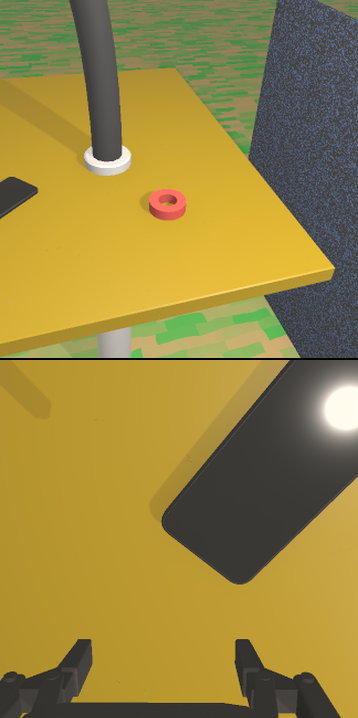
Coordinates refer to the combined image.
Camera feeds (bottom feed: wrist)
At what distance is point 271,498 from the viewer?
0.726 feet

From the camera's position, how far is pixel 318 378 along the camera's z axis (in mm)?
195

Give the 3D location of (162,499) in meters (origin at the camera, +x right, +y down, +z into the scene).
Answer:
(-0.010, -0.024, 0.238)

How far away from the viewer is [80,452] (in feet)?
0.762

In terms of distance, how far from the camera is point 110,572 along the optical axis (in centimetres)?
26.3

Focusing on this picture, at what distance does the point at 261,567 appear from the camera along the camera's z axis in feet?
0.785

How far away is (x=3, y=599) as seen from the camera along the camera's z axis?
28.2cm

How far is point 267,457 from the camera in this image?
0.213 meters

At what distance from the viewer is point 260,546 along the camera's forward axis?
234 mm

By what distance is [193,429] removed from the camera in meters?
0.219

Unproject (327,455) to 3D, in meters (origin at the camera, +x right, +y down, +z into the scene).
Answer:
(0.081, -0.046, 0.209)
